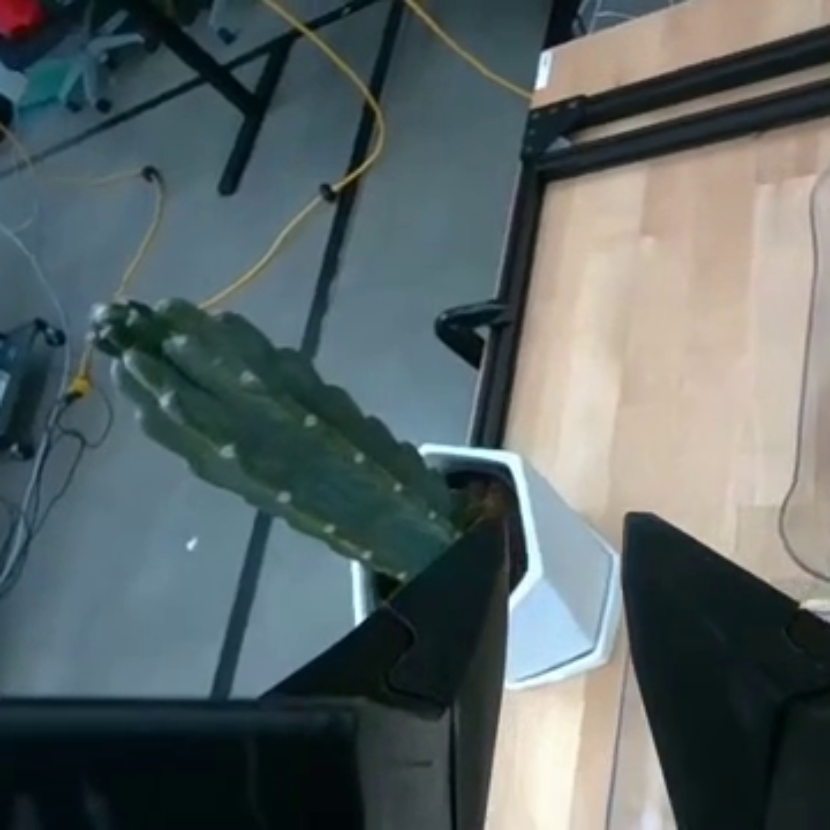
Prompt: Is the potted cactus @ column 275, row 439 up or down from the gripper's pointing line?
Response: Down

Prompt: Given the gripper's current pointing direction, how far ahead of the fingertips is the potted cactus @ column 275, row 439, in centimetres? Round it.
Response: Around 18 cm

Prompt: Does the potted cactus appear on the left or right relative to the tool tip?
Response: Left

